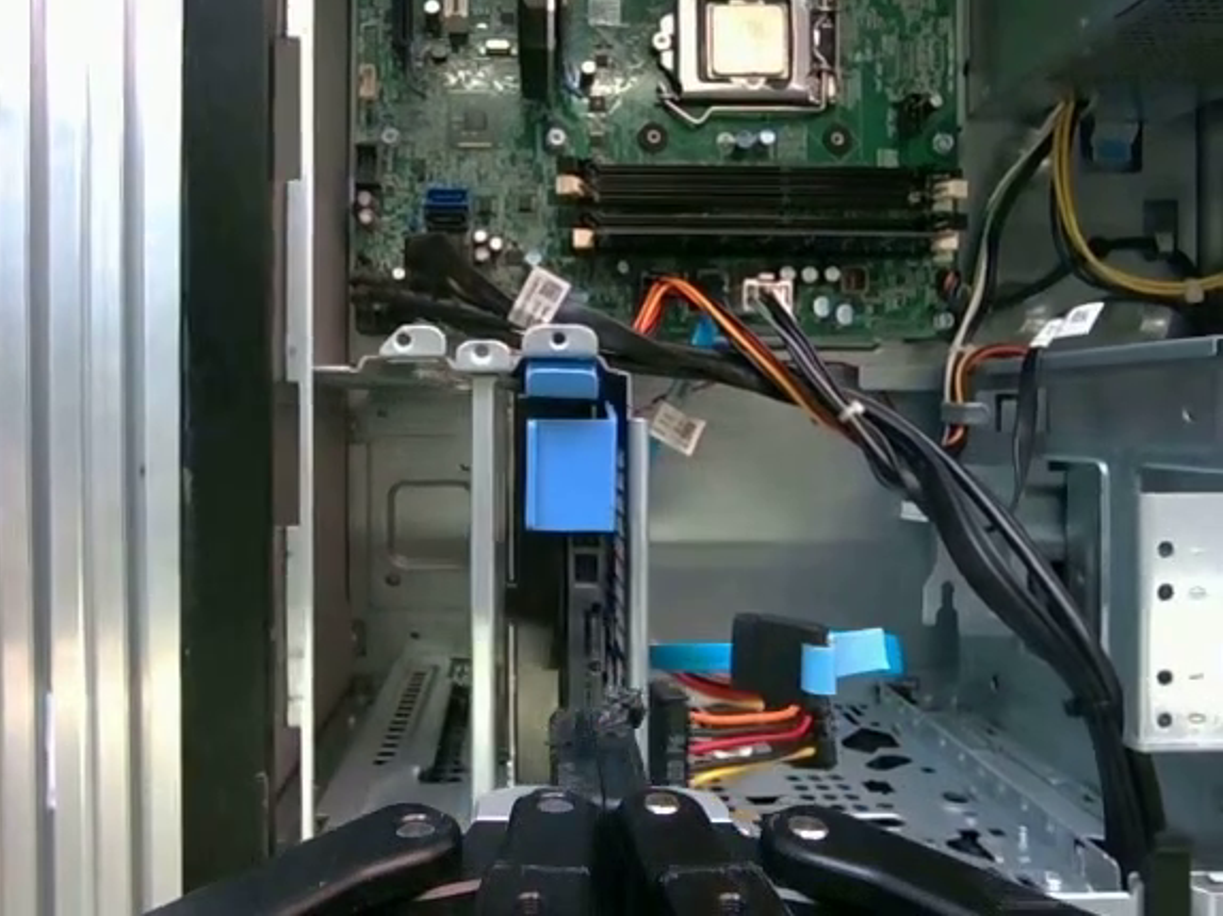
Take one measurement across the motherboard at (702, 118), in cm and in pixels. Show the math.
Physical size ~ 24.4 cm
Endpoints: (356, 118), (959, 118)
Apparent size = 959 - 356 = 603 px
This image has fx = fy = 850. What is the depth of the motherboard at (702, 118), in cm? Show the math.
Distance from the camera = focal length * physical size / apparent size = 850 * 24.4 / 603 = 34.4 cm
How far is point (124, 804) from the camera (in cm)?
35.0
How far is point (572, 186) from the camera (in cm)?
31.8
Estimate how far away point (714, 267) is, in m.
0.331
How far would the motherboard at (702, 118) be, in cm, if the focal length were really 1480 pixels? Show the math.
Distance from the camera = focal length * physical size / apparent size = 1480 * 24.4 / 603 = 59.9 cm
